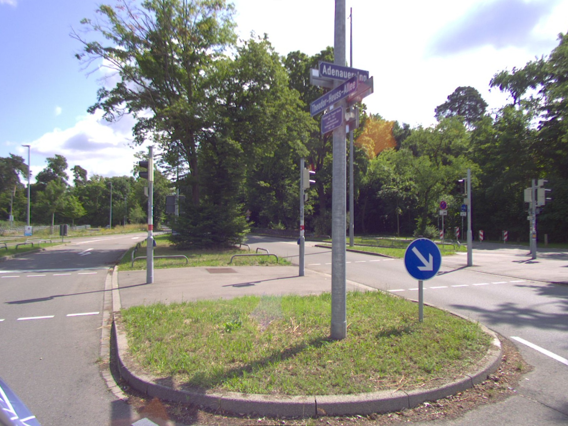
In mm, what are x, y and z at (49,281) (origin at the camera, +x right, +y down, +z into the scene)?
(-6924, 1961, 10367)

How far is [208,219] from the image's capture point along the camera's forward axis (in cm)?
1817

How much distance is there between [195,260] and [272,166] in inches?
1054

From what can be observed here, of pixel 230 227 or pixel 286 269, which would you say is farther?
pixel 230 227

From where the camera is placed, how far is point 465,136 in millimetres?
32451

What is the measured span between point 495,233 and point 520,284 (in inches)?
1146

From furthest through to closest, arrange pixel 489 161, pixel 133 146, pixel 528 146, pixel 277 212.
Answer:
1. pixel 277 212
2. pixel 489 161
3. pixel 528 146
4. pixel 133 146

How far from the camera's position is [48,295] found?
26.3ft

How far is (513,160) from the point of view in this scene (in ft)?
103

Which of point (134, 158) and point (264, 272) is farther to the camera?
point (134, 158)

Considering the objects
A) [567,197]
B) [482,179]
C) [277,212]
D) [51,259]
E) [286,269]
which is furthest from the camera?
[277,212]

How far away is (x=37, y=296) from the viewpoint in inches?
312

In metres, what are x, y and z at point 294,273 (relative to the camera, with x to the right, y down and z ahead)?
(0.33, 1.98, 12.01)

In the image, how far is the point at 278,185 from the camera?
4487 cm

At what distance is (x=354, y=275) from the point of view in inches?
452

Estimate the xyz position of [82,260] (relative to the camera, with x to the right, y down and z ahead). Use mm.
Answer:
(-9230, 2115, 16113)

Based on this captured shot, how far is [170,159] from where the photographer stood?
19.6m

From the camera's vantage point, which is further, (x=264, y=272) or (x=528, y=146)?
(x=528, y=146)

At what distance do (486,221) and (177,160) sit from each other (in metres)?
30.9

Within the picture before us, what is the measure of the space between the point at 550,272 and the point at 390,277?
17.0 feet

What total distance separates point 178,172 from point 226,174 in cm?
265

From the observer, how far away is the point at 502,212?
32897 mm

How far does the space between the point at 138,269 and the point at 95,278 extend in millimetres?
1735
